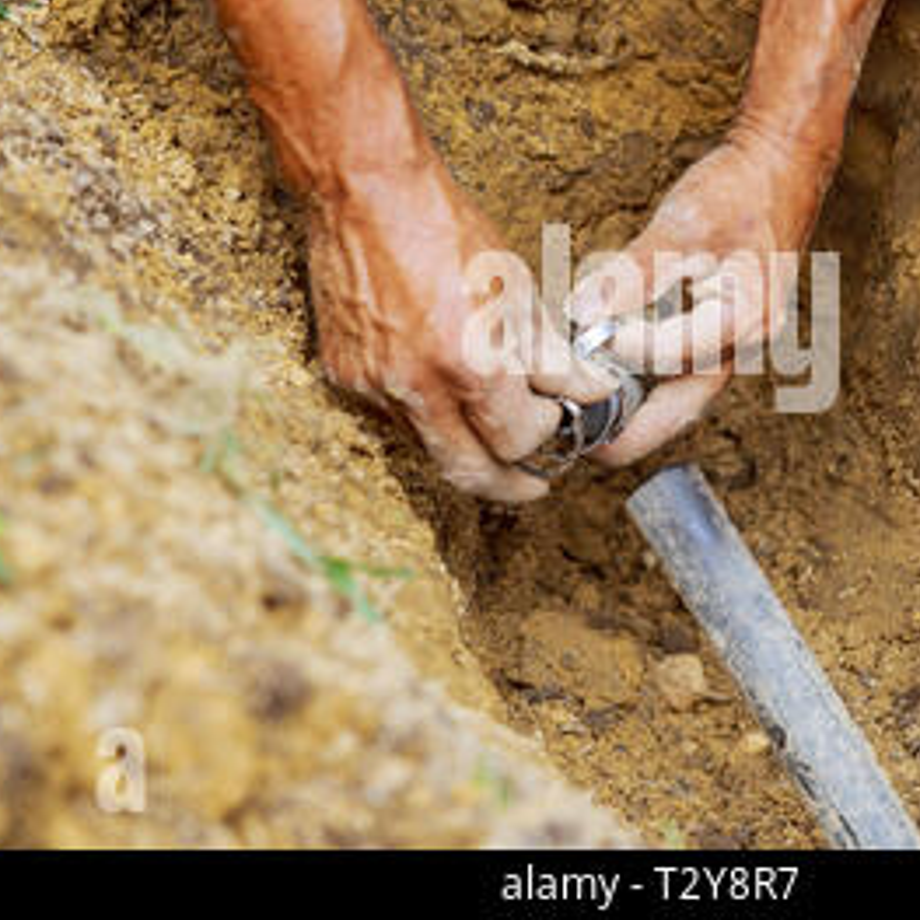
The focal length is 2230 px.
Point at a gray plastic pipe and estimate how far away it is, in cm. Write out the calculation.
Pixel: (771, 662)
Endpoints: (655, 477), (886, 848)
Apparent size = sqrt((886 - 655)^2 + (848 - 477)^2) = 437 px
True size: about 17.0 cm
Distance from the camera = focal length * true size / apparent size = 2230 * 17.0 / 437 = 86.8 cm
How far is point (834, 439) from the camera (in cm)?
102.5
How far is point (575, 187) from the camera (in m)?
1.035
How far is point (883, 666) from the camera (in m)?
0.936
